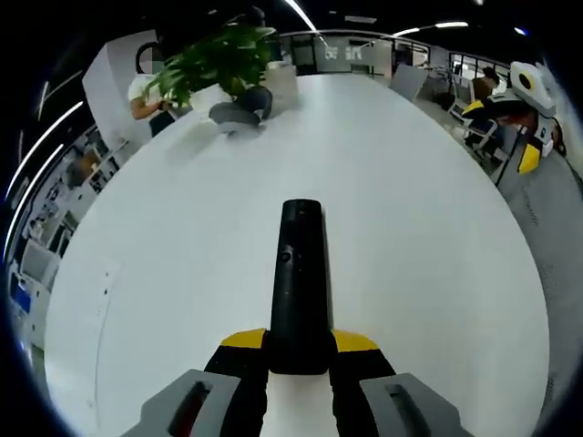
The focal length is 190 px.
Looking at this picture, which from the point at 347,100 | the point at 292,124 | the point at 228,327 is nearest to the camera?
the point at 228,327

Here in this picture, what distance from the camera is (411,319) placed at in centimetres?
11.8

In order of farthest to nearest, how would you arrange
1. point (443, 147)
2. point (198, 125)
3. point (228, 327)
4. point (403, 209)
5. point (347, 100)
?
point (198, 125) → point (347, 100) → point (443, 147) → point (403, 209) → point (228, 327)

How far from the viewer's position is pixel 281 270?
13.0 cm

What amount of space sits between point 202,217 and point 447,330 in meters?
0.276

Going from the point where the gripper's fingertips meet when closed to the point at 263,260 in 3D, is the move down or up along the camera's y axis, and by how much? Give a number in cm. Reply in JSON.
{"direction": "up", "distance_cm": 2.7}

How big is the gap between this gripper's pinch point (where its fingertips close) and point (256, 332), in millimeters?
37

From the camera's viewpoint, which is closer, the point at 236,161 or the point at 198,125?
the point at 236,161

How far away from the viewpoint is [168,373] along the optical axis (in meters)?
0.105

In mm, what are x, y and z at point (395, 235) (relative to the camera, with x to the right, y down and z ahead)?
(88, 1, 165)

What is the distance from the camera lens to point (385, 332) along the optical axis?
11.7 cm

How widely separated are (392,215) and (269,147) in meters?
0.221

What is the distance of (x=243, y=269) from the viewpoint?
0.536 feet

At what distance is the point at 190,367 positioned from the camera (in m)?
0.111

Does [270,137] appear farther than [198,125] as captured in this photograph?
No

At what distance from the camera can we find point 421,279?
0.136m

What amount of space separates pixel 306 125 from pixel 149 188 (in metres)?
0.344

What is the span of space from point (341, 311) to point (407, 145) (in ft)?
0.934

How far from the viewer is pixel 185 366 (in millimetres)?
111

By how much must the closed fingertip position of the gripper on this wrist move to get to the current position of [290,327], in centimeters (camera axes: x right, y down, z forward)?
(-0.4, 0.4, -2.0)

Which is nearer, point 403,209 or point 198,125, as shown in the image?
point 403,209

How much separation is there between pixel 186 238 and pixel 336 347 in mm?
196

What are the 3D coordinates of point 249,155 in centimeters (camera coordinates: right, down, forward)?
(-8.6, -12.8, 28.8)

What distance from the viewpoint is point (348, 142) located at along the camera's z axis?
0.276 meters

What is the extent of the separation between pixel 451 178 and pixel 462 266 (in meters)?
0.143

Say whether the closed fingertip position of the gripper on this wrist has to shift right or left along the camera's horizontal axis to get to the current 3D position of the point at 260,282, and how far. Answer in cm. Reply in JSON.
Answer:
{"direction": "left", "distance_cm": 3.2}

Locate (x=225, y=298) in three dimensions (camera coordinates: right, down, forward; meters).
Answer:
(-0.065, 0.054, 0.148)
